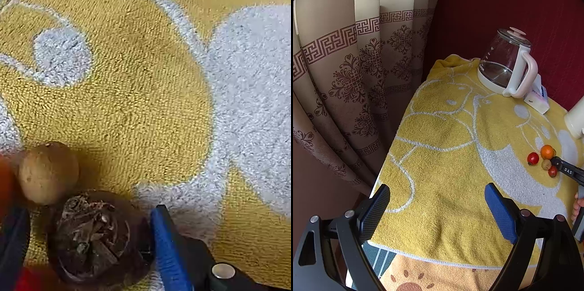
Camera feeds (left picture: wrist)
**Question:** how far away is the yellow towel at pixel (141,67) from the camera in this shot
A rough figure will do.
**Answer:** 6 in or so.

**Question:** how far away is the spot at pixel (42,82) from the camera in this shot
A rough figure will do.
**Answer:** 6 in or so.

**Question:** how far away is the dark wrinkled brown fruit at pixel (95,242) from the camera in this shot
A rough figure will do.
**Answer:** 4 in or so.

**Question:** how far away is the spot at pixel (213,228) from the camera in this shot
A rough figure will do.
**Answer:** 5 in or so.

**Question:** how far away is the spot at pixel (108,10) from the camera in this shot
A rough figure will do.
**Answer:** 7 in or so.

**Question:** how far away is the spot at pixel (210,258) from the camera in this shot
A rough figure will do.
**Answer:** 4 in or so.

